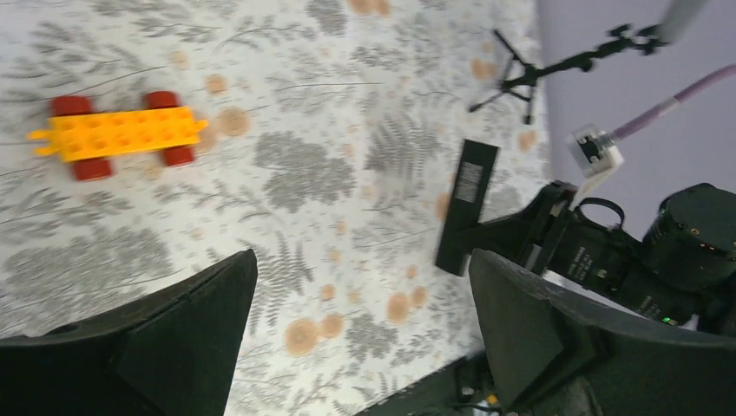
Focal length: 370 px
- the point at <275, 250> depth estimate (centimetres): 39
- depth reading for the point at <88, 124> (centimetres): 27
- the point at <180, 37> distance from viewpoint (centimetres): 34
